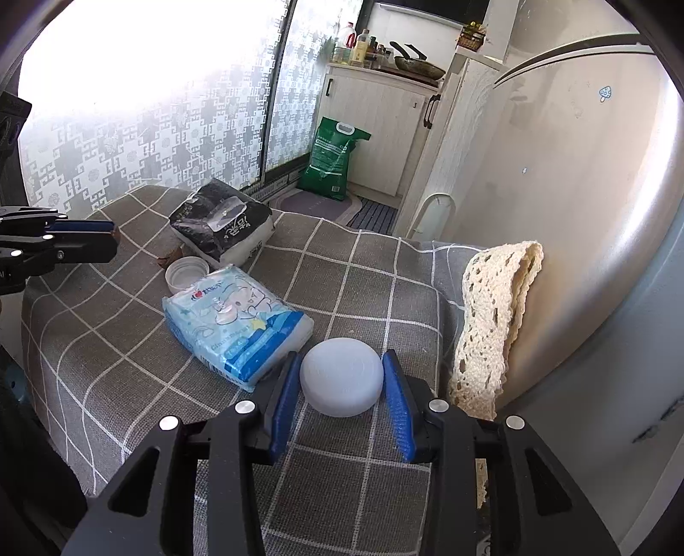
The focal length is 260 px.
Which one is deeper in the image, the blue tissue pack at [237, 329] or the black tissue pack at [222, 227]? The black tissue pack.
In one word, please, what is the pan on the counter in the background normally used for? Cooking
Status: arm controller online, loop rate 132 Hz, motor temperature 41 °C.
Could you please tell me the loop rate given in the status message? The loop rate is 132 Hz.
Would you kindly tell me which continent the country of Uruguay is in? Uruguay is in South America.
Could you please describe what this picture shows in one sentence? A gripper with blue pads holds a round white object over a grey checked cloth with soft packs on it, beside a silvery appliance and with a kitchen area in the background.
